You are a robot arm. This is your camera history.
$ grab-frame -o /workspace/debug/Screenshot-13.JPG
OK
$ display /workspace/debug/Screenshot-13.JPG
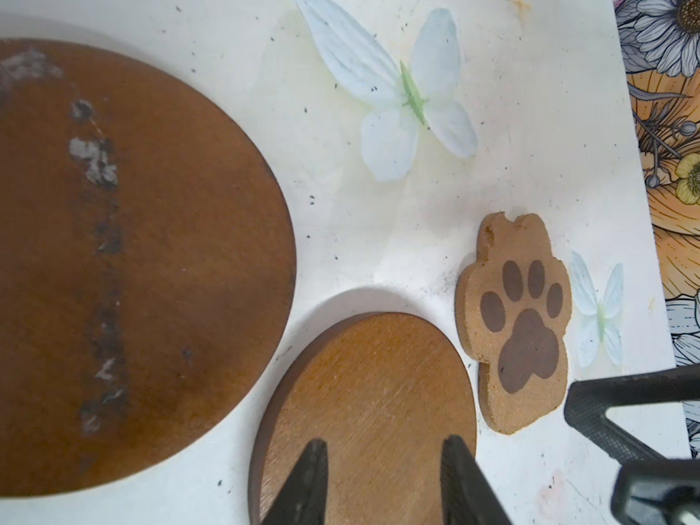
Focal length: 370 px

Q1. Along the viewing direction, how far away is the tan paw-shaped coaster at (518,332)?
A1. 21.7 centimetres

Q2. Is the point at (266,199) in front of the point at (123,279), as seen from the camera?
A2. No

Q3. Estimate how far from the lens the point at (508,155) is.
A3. 23.5 centimetres

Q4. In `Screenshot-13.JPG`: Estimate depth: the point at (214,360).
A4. 12.2 centimetres

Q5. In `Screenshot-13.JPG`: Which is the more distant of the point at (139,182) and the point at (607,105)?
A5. The point at (607,105)

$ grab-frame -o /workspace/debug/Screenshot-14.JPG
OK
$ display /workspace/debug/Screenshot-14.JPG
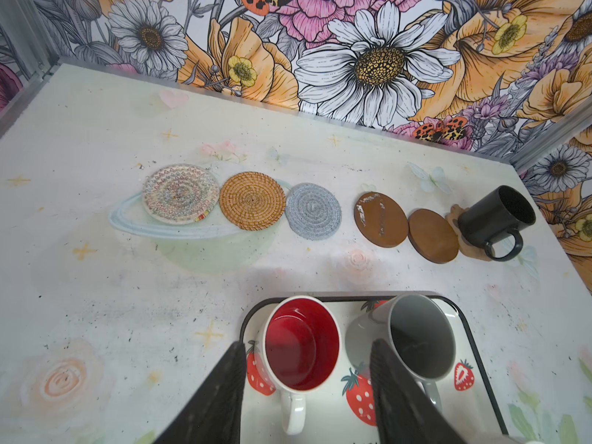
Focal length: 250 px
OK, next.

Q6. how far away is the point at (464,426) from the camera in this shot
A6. 33.1 centimetres

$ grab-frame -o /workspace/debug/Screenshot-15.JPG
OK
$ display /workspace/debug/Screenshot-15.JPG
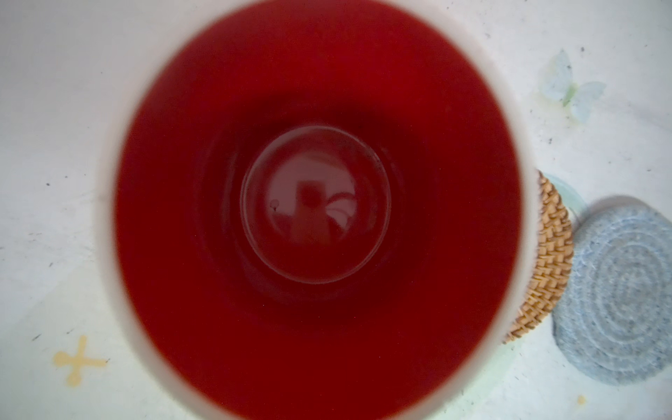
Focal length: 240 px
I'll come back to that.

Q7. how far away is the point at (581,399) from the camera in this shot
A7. 15.3 centimetres

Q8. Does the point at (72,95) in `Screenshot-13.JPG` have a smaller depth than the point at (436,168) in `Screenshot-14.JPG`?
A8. Yes

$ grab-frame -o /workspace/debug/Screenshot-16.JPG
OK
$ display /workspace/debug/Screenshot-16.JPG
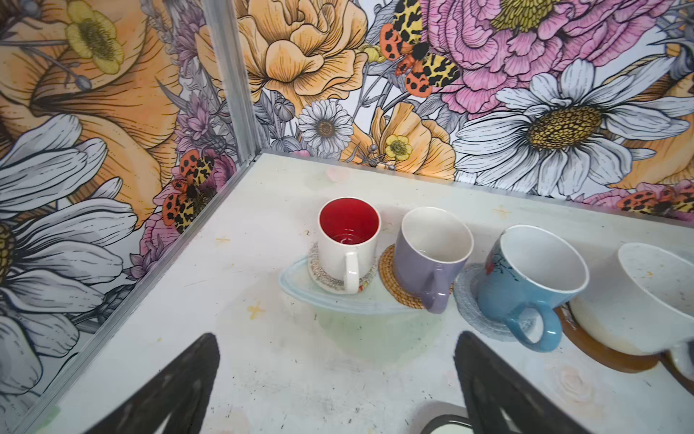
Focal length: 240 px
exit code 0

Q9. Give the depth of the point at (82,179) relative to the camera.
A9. 29.2 centimetres

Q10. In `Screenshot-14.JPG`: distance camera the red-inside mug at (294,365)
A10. 31.6 centimetres

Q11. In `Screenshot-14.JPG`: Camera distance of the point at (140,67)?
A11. 52.5 centimetres

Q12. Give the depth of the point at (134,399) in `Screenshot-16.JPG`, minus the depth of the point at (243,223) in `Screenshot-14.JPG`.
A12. -33.1 centimetres

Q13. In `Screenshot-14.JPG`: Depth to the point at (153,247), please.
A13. 35.3 centimetres

